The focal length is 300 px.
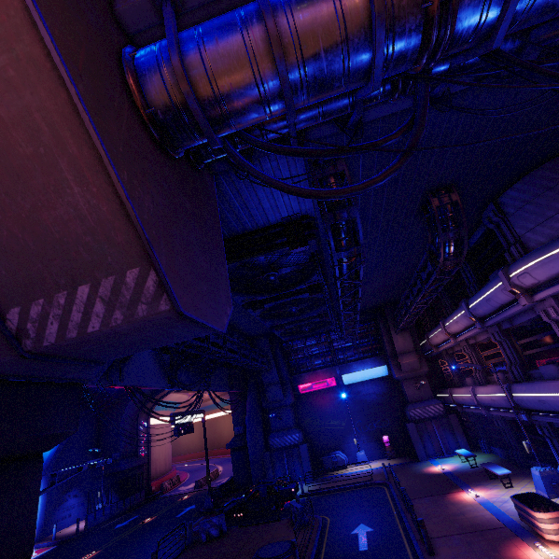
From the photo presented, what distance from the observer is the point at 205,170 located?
7963 mm

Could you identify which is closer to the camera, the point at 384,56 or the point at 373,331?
the point at 384,56

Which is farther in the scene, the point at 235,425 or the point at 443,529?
the point at 235,425

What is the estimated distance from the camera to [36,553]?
22.7 meters

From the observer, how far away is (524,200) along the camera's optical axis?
12.5 m

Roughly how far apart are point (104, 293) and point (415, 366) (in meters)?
28.3

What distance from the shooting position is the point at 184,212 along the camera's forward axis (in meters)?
5.68

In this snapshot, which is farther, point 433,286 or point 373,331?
point 373,331

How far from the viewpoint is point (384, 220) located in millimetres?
13916

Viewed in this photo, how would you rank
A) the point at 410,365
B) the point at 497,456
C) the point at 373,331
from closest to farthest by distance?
the point at 497,456, the point at 410,365, the point at 373,331

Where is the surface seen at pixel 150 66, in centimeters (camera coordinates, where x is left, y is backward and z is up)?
(209, -472, 345)

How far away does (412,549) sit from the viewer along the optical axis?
487 inches

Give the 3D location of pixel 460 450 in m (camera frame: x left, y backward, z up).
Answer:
(-13.08, -22.12, -12.32)

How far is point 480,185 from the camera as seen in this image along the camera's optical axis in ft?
42.1

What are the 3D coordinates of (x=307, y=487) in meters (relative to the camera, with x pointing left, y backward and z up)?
(-2.20, -24.07, -16.43)

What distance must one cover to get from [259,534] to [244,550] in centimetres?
181

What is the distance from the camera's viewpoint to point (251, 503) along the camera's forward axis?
20096 millimetres

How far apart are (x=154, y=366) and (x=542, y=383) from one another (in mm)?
18951

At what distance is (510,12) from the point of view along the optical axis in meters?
4.44

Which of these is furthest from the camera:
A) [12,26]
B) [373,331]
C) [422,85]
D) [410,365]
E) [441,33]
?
[373,331]

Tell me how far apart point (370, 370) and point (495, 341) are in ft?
49.4

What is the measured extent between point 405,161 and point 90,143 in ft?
15.3

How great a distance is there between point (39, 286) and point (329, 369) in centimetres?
2944
